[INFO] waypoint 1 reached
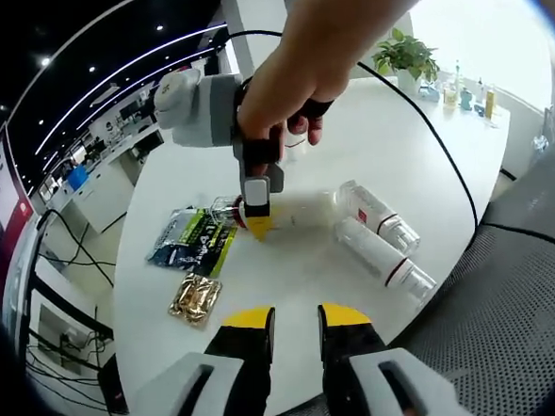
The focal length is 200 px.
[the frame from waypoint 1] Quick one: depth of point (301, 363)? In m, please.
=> around 0.131 m
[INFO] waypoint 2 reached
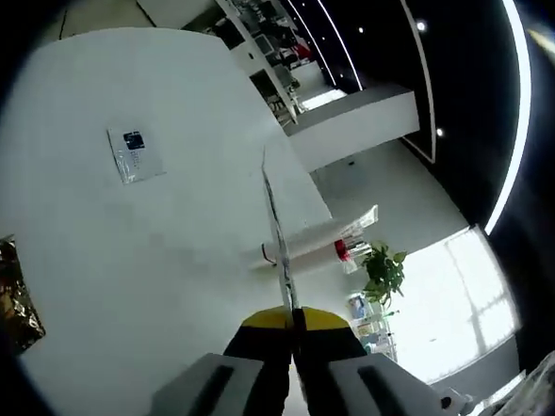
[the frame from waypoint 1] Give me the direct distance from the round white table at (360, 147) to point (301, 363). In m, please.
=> around 0.376 m
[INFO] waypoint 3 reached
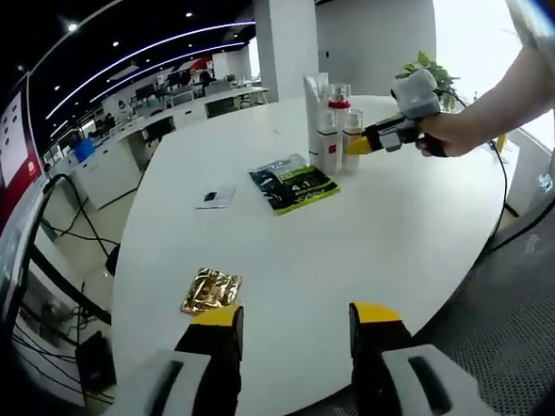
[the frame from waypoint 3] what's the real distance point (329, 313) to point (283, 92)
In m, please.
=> around 2.855 m
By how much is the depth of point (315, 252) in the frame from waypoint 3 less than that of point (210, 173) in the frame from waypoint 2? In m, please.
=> 0.045 m
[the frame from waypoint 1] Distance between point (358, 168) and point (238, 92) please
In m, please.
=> around 0.241 m
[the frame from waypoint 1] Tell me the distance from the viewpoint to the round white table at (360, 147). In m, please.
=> around 0.363 m
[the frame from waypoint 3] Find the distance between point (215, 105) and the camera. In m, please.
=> around 2.629 m
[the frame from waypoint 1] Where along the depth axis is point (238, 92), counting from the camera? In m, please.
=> around 0.139 m
